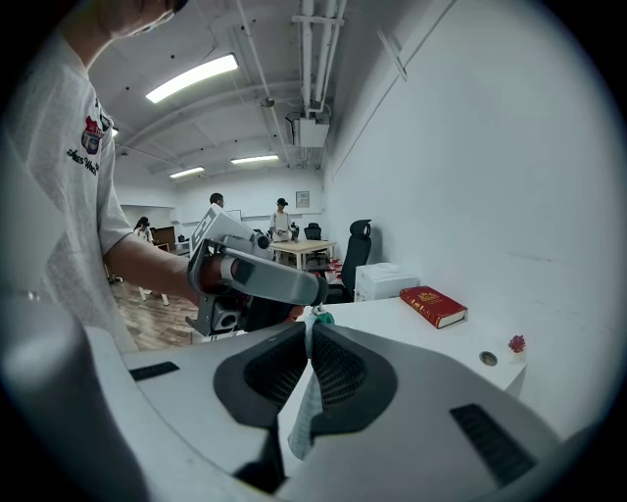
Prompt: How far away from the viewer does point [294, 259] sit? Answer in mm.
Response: 4055 mm

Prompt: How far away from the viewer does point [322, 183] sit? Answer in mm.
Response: 4574 mm

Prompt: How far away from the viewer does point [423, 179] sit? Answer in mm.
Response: 655 mm

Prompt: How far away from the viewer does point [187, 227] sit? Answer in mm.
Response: 4767 mm

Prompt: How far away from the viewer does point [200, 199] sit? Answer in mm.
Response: 4687 mm

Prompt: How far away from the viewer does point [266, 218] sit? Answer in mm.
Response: 4917 mm

